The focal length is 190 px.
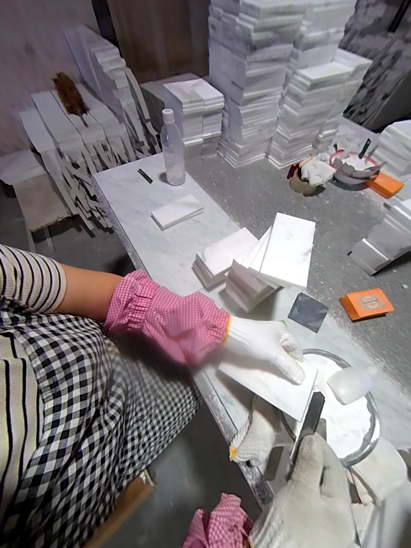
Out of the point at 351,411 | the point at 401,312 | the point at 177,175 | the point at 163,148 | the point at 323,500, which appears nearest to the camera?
the point at 323,500

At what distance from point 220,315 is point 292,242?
0.620 feet

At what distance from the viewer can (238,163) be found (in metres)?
0.777

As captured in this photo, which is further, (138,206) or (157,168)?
(157,168)

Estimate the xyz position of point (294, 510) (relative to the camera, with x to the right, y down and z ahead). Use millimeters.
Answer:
(94, 250, 204)

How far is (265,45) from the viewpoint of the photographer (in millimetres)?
547

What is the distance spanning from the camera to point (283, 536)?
19.4cm

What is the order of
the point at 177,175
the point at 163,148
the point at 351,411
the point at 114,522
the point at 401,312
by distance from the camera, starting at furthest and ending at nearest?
1. the point at 177,175
2. the point at 163,148
3. the point at 401,312
4. the point at 114,522
5. the point at 351,411

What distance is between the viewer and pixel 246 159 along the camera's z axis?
784 millimetres

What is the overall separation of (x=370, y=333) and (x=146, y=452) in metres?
0.545

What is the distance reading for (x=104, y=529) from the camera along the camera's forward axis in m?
0.388

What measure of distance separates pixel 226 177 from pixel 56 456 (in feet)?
2.654

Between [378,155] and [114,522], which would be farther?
[378,155]

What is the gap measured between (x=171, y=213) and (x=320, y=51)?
0.693 metres

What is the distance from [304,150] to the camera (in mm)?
783

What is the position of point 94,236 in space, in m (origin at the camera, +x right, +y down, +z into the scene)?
(-0.992, -0.340, 1.726)

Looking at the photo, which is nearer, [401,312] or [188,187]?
[401,312]

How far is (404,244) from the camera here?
44.3 cm

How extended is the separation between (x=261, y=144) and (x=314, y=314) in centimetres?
68.0

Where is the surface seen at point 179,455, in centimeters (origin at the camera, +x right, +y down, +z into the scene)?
(-14.4, 100.4, 106.8)

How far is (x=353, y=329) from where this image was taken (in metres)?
0.458

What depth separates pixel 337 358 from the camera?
368 mm

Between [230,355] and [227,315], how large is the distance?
12.1 centimetres
